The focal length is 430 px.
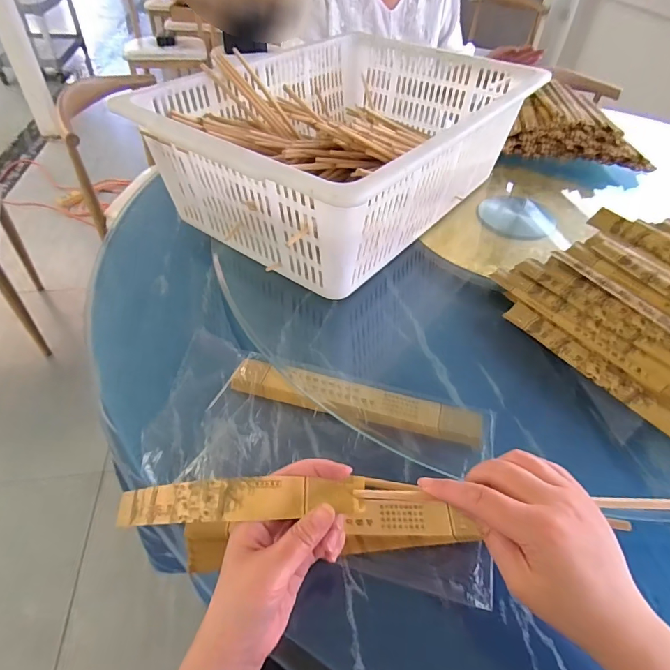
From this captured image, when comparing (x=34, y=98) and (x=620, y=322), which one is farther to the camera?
(x=34, y=98)

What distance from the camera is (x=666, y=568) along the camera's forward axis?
360 mm

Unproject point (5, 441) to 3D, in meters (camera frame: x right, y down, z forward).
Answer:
(-0.955, 0.309, 1.244)

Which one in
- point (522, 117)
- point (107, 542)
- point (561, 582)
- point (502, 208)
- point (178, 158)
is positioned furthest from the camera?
point (107, 542)

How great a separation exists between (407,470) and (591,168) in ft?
2.20

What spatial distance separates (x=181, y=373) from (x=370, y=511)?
256 millimetres

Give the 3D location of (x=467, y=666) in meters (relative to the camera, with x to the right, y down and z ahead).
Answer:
(0.098, 0.244, 0.316)

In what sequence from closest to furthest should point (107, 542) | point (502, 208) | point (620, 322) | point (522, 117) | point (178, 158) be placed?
1. point (620, 322)
2. point (178, 158)
3. point (502, 208)
4. point (522, 117)
5. point (107, 542)

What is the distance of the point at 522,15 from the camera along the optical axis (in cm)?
182.0

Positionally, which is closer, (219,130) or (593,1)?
(219,130)

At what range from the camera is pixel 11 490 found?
1.05m

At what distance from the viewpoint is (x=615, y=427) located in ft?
1.45

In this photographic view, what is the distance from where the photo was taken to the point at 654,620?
0.27 m

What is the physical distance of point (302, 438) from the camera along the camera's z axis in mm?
436

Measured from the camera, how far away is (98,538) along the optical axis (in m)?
1.01

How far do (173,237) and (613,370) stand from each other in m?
0.61

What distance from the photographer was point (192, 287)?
0.57m

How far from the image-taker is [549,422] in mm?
449

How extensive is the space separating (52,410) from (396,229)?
1.27 metres

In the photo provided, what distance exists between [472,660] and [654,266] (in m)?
0.44

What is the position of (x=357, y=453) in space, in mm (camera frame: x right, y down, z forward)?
(22, 118, 425)

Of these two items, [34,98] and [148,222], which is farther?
[34,98]

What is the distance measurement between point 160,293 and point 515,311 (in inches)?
17.49
